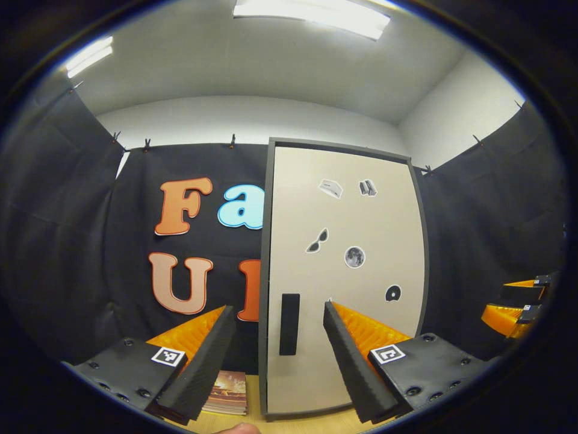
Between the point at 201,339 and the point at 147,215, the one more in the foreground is the point at 201,339.
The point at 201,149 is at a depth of 0.928 metres.
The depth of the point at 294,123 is 1.627 metres.
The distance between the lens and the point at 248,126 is 1.538 metres.
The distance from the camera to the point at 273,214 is 0.347 metres.
